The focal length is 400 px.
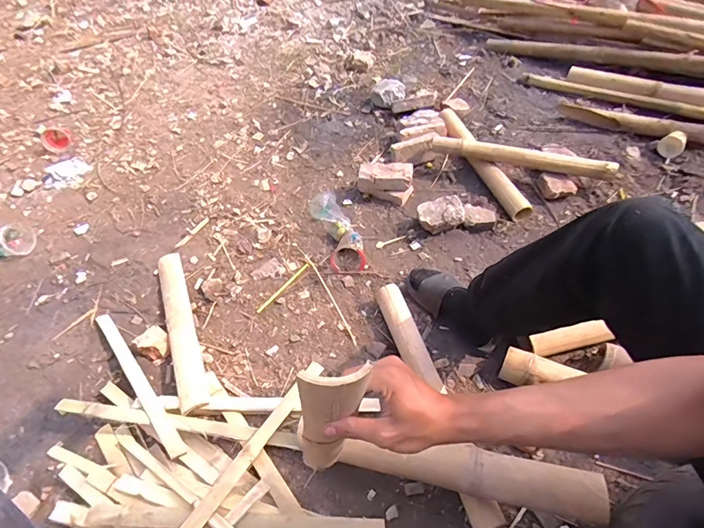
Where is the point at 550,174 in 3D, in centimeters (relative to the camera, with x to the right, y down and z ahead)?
(63.5, -28.5, 129.5)

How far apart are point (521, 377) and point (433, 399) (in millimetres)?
539

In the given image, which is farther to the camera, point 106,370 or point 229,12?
point 229,12

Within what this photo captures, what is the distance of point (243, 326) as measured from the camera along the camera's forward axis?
1.052 m

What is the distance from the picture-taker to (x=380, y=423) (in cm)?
39.9

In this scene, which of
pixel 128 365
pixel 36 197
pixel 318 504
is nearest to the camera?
pixel 318 504

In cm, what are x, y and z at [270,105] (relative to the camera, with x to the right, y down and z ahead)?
(-35.4, -68.9, 175.9)

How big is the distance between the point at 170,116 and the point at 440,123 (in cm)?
114.7

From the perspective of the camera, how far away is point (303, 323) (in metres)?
1.042

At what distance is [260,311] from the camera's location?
1074mm

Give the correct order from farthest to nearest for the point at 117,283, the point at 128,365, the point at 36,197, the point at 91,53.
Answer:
the point at 91,53 → the point at 36,197 → the point at 117,283 → the point at 128,365

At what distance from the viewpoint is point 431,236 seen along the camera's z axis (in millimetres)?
1194

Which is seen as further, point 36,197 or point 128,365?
point 36,197

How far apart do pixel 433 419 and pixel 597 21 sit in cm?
251.4

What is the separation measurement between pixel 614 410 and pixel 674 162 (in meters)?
1.478

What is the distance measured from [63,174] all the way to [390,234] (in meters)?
1.263

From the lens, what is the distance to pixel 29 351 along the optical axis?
105.8 centimetres

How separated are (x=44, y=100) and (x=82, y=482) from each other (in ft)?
6.311

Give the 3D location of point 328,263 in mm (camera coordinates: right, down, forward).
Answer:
(-67, -1, 1140)

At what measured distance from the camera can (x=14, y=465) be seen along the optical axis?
871mm

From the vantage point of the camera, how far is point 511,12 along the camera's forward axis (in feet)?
7.068

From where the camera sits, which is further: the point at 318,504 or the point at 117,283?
the point at 117,283

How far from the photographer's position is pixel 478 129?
1.569m
